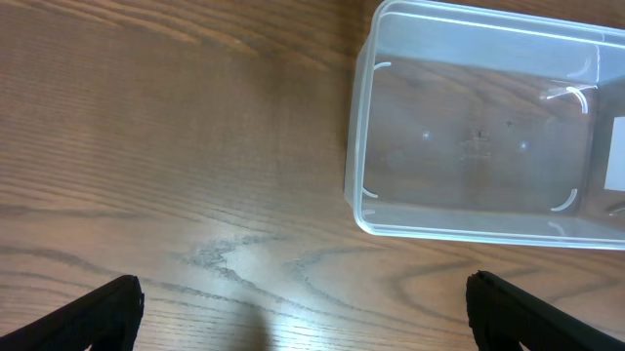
Input: sideways offset the container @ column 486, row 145 vs gripper
Output: Right by 19.5 cm.
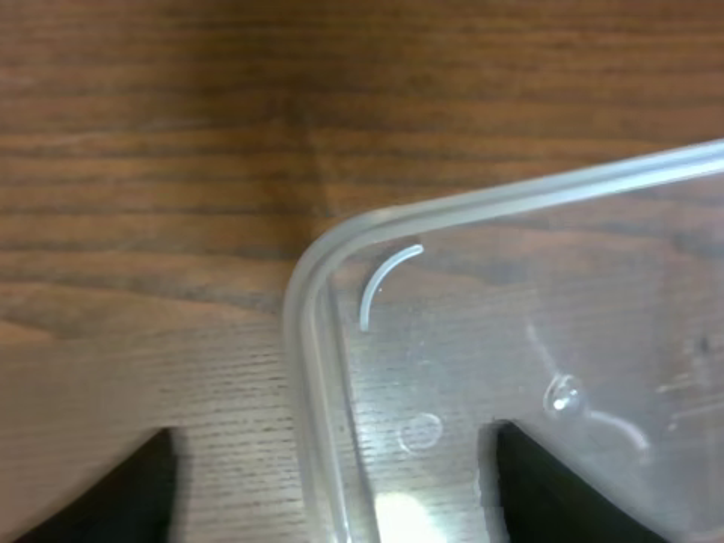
Input: sideways offset the container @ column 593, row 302 vs gripper
Output: Right by 9.7 cm.
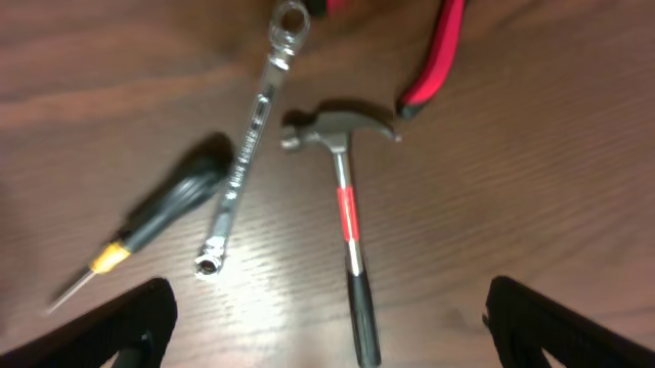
Input: sideways offset the hammer vs gripper
Output: Right by 0.2 cm.
